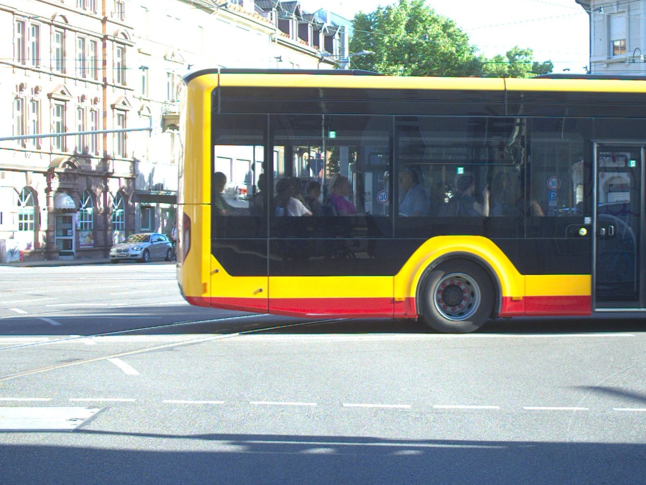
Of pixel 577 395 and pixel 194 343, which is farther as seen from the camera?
pixel 194 343

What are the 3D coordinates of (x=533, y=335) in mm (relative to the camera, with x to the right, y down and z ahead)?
(2600, 1140, 17331)

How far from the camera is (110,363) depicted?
13688 millimetres

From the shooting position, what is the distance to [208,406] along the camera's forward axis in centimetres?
1071

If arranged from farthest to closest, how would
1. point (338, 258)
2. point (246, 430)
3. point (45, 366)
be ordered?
point (338, 258)
point (45, 366)
point (246, 430)

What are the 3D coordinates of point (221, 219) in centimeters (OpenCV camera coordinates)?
(-122, -27, 1677)

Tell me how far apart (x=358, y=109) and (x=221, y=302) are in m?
2.85

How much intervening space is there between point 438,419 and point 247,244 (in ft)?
22.5

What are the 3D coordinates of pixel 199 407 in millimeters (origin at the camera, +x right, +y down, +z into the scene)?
(-937, 1244, 10677)

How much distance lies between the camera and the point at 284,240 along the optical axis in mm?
16934

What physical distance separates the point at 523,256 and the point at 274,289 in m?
3.11

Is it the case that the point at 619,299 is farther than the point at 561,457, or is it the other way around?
the point at 619,299

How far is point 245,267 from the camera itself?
16.9 m

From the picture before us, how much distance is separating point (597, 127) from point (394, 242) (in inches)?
115

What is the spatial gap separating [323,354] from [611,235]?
264 inches

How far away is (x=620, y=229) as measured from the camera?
688 inches

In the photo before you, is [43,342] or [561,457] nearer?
[561,457]

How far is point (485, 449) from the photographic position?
29.6ft

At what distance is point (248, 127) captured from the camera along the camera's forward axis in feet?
55.2

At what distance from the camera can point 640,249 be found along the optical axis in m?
19.1

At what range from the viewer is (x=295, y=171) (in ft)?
57.4

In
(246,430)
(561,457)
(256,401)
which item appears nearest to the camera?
(561,457)

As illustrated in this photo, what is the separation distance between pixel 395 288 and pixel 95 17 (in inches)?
2242
